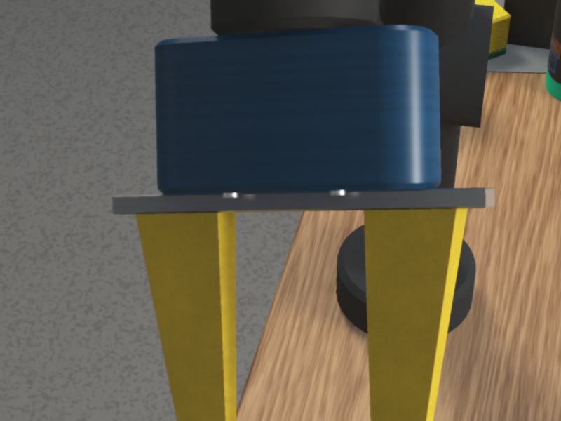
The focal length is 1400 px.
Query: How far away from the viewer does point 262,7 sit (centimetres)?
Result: The z-distance from the camera to point 262,7 is 40.7 cm.
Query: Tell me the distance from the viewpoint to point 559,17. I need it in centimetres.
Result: The distance between the lens and point 559,17 is 103.9 cm.
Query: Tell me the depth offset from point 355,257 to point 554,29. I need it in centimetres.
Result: The extra depth of point 554,29 over point 355,257 is 14.5 cm.
